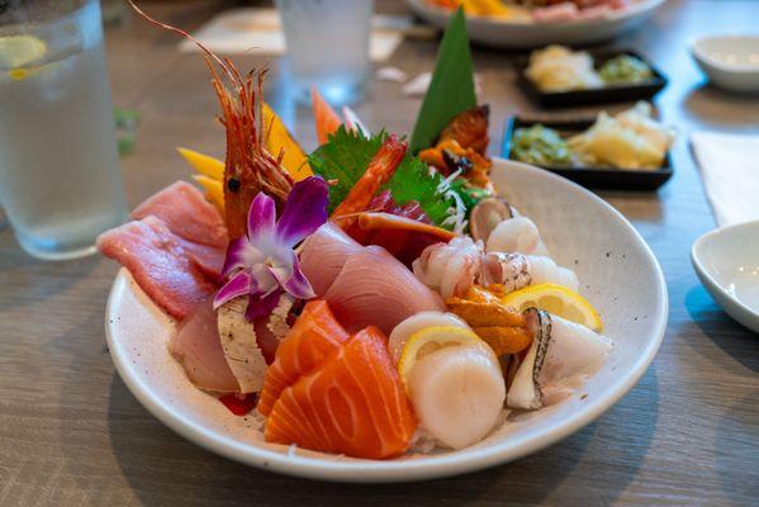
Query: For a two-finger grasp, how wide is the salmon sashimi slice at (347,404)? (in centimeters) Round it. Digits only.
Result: 5
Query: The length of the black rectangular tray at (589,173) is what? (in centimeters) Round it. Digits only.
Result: 10
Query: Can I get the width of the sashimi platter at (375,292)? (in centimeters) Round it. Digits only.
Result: 23
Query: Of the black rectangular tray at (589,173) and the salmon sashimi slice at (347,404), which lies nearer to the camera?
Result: salmon sashimi slice
